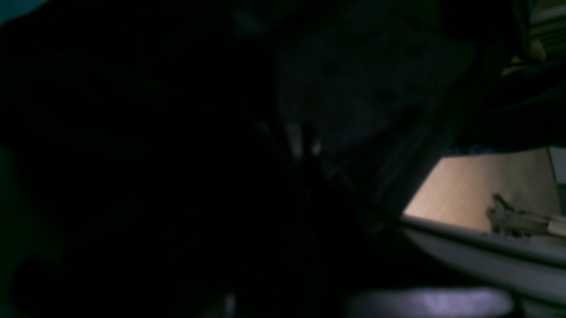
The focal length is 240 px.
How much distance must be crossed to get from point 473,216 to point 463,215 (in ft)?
0.380

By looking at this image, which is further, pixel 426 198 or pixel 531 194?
pixel 531 194

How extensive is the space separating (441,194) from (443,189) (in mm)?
35

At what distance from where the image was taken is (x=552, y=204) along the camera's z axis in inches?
78.69

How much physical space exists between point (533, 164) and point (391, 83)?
2.510 metres

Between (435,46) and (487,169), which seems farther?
(487,169)

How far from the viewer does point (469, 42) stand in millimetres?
220

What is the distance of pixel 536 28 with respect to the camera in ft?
2.032

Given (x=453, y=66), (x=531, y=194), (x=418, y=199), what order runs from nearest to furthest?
1. (x=453, y=66)
2. (x=418, y=199)
3. (x=531, y=194)

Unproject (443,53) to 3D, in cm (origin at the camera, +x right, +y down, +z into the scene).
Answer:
(13.6, -9.5, 20.8)

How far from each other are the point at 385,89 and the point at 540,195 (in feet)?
8.683

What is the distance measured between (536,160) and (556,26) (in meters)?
1.855

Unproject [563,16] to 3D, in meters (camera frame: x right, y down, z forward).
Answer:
(0.676, -0.357, 0.568)

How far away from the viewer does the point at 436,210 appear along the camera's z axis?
137.7 cm

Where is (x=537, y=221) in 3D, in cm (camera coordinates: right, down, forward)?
(151.9, 36.4, 142.9)

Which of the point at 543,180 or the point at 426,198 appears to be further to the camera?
the point at 543,180

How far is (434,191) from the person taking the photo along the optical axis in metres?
1.373

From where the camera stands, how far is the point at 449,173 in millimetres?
1425

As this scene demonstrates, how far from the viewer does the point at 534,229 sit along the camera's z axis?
4.692 ft

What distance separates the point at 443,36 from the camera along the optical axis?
0.213m

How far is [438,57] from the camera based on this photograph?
0.671 feet

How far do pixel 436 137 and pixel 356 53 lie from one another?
81 millimetres

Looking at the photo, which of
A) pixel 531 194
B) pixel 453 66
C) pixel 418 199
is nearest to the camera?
pixel 453 66
